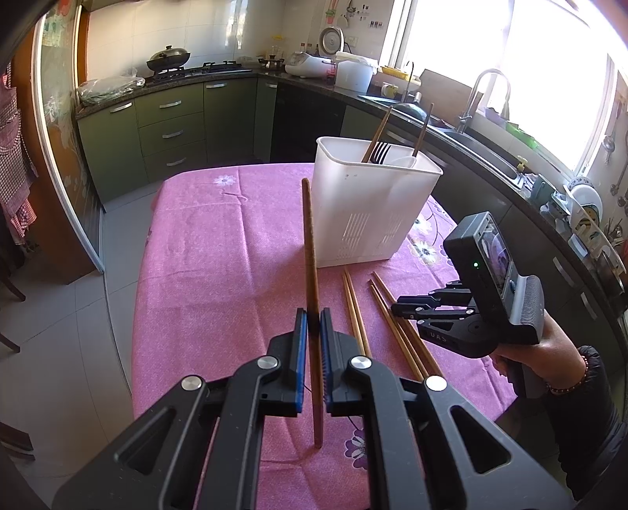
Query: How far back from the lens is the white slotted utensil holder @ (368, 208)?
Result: 253 millimeters
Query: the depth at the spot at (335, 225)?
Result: 263 millimeters
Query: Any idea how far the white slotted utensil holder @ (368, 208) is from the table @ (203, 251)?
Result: 223 millimeters
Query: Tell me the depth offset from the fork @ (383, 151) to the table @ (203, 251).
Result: 58 millimeters
